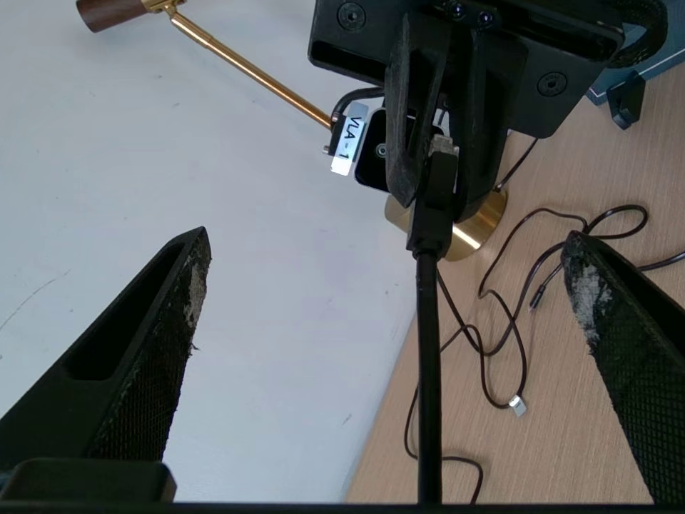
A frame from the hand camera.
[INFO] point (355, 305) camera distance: 56.7cm
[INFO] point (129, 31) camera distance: 53.2cm
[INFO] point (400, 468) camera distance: 46.1cm
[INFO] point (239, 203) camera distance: 54.1cm
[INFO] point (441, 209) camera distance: 14.1cm
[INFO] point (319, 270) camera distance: 55.9cm
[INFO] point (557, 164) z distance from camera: 50.9cm
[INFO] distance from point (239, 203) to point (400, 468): 33.6cm
